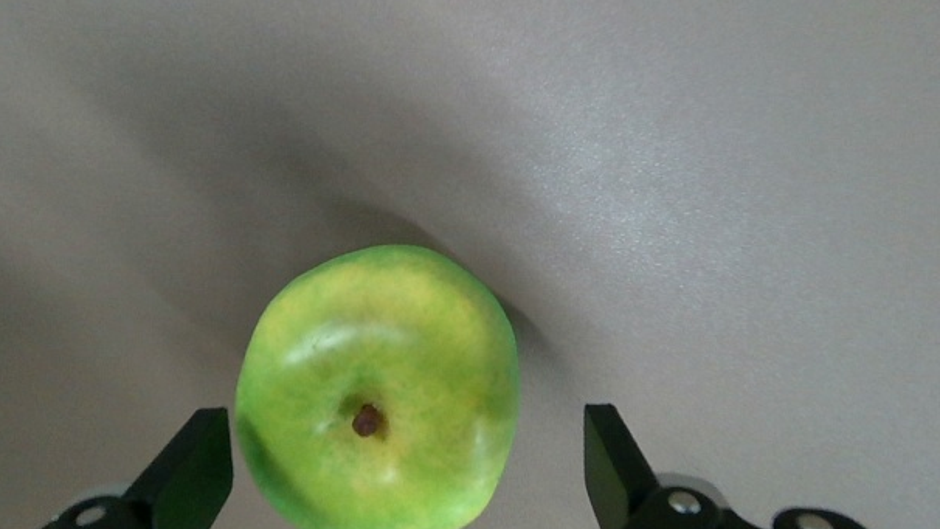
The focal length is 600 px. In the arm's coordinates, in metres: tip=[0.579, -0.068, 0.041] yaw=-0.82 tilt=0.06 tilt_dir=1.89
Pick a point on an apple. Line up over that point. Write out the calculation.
Apple: pixel (377, 394)
Where the gripper would land: (407, 416)
Offset right in the image ≈ -0.005 m
Offset up in the image ≈ 0.015 m
Image right, in the arm's axes = (cos(yaw), sin(yaw)) = (cos(-0.82), sin(-0.82)) = (0.682, -0.731)
Image up, in the arm's axes = (-sin(yaw), cos(yaw)) = (0.731, 0.682)
Move = offset right × image right + offset up × image up = -0.005 × (0.682, -0.731) + 0.015 × (0.731, 0.682) = (0.008, 0.014) m
Target = tip + move = (0.579, -0.068) + (0.008, 0.014) = (0.587, -0.054) m
Length of the move = √(0.008² + 0.014²) = 0.016 m
Lined up already (within 0.02 m)? 0.016 < 0.02, so yes
